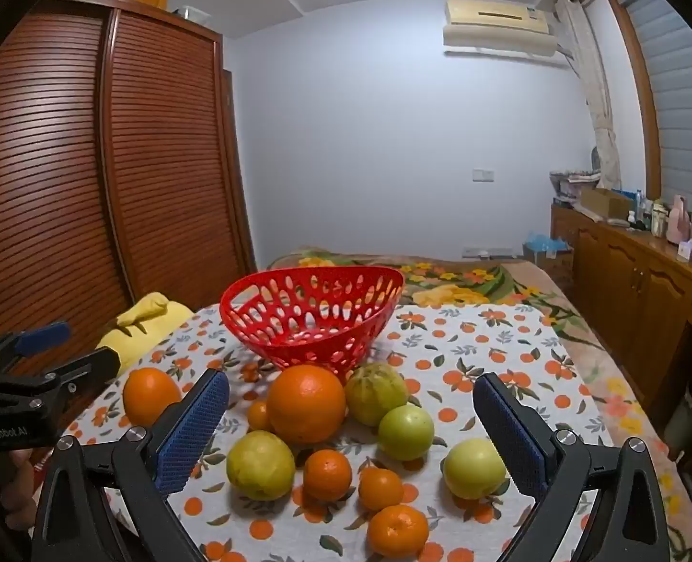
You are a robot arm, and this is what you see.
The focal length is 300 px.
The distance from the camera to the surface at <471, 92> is 1.71 metres.
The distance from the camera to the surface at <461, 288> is 1.21 metres.
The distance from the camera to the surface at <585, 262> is 1.37 metres.
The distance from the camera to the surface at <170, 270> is 1.01 metres.
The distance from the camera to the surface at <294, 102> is 2.03 metres.
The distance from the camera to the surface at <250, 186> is 2.40 metres.
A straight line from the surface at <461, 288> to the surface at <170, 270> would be 1.21 metres long.
